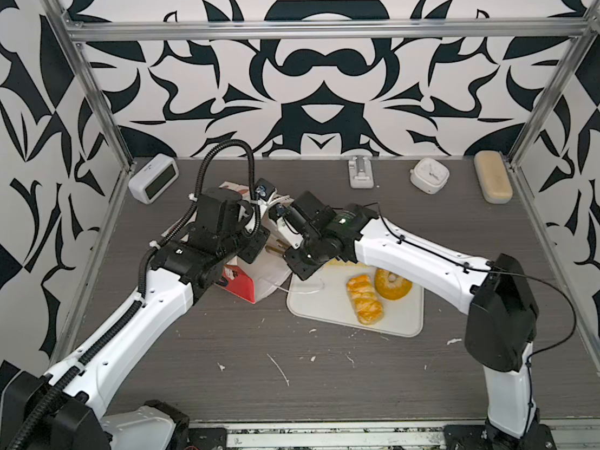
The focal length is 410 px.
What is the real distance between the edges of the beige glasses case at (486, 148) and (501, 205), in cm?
18.7
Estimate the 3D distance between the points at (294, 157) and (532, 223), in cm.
69.4
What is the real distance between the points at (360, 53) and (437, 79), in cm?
22.0
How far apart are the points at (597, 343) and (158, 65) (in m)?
1.231
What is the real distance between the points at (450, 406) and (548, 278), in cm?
41.9
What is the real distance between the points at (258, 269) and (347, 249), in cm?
36.6
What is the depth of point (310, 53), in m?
1.028
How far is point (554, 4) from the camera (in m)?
0.931
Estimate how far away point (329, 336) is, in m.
0.892
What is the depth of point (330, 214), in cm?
68.2
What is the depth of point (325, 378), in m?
0.836
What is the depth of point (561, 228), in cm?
106.5
